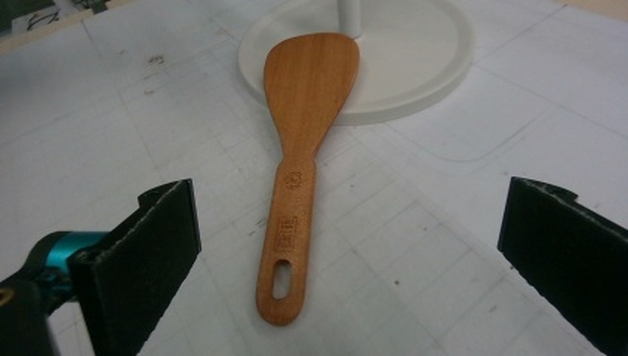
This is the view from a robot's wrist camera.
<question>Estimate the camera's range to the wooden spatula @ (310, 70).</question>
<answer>0.246 metres</answer>
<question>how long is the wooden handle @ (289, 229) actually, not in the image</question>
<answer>0.095 metres</answer>
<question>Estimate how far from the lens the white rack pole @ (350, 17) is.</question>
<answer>0.271 metres</answer>
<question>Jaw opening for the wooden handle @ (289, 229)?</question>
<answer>0.024 metres</answer>
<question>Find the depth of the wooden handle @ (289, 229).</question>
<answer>0.174 metres</answer>
